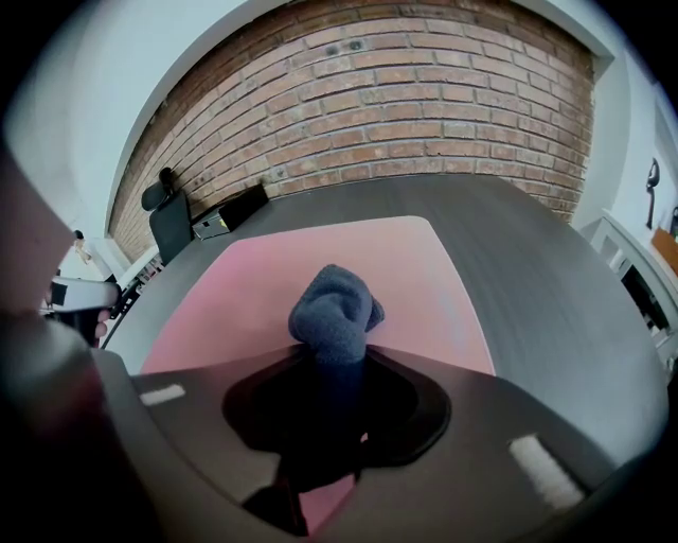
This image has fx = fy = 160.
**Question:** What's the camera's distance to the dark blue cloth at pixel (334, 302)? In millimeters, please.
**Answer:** approx. 105 millimeters

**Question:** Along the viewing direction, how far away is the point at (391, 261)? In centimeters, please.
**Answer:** approx. 19.6 centimeters

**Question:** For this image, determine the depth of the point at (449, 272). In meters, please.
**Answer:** approx. 0.162 meters

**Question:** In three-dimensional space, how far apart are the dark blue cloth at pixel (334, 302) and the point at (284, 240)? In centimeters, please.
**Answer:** approx. 23.8 centimeters

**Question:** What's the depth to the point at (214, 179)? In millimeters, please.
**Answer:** approx. 581 millimeters

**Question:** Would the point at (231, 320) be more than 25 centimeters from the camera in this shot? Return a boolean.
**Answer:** false

